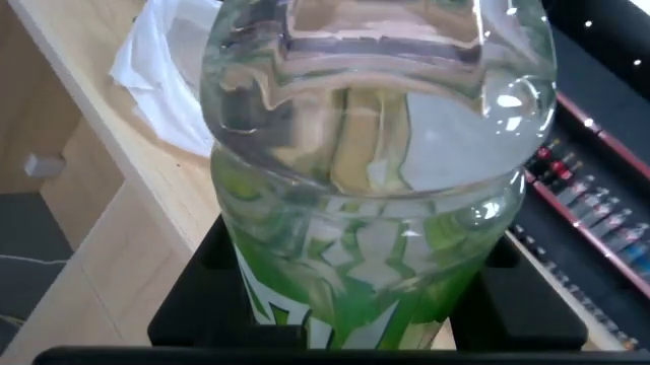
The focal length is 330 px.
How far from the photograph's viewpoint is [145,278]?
33.4cm

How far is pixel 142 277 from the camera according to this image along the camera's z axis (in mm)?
337

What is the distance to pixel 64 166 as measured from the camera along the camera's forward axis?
118.2cm

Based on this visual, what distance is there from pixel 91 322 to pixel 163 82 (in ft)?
0.983

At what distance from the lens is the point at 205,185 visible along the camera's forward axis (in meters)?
0.389

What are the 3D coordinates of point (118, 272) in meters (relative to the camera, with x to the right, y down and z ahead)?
(-0.219, 0.097, 0.357)

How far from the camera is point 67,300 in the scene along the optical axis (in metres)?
0.413

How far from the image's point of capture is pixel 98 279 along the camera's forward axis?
37.6cm

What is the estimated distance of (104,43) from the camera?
18.37 inches

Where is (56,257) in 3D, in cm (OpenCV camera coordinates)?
(-91.6, 25.8, 114.2)

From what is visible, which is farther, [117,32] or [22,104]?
[22,104]

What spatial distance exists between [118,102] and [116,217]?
0.139 meters

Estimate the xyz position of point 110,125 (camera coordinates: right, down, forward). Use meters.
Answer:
(-0.224, -0.061, 0.350)

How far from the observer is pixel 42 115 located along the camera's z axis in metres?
1.010

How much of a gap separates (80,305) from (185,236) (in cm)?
20.5

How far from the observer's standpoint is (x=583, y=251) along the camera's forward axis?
1847mm

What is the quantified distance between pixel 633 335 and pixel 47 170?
2814mm

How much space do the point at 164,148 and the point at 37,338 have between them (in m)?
0.342

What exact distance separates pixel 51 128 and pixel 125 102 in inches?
35.96

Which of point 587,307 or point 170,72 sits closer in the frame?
point 170,72

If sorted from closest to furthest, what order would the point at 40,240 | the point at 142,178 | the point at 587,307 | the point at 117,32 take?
the point at 142,178 → the point at 117,32 → the point at 40,240 → the point at 587,307

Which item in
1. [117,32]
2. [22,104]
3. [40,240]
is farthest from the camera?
[40,240]

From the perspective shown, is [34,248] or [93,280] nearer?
[93,280]
